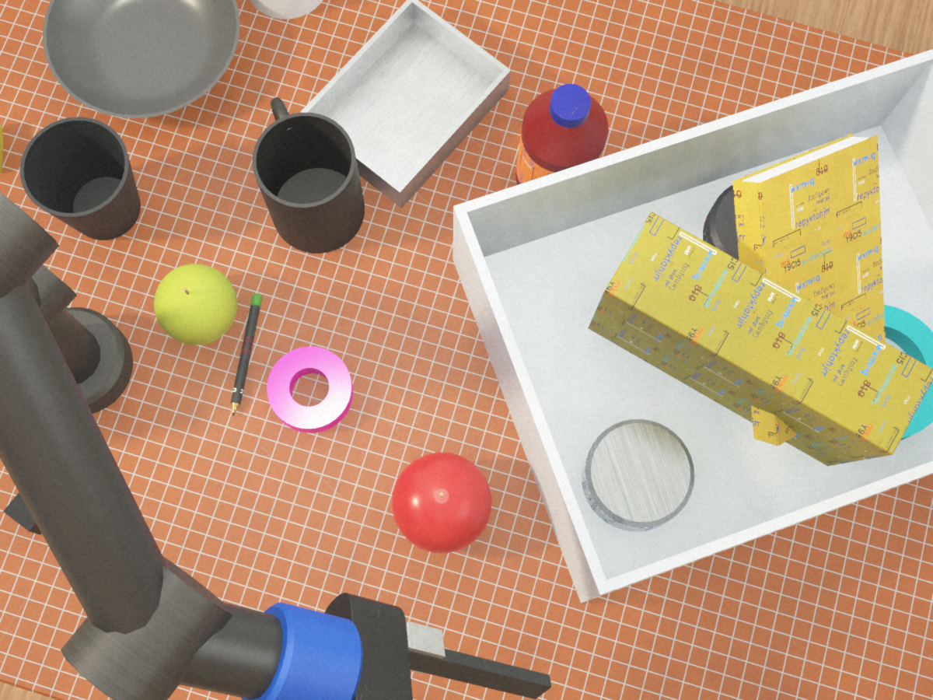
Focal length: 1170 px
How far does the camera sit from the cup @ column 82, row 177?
I'd say 38.7 inches.
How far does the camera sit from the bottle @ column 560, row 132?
I'd say 34.9 inches.
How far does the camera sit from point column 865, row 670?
I'd say 35.5 inches.
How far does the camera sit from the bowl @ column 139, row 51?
I'd say 40.4 inches.
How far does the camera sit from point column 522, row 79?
I'd say 40.5 inches.
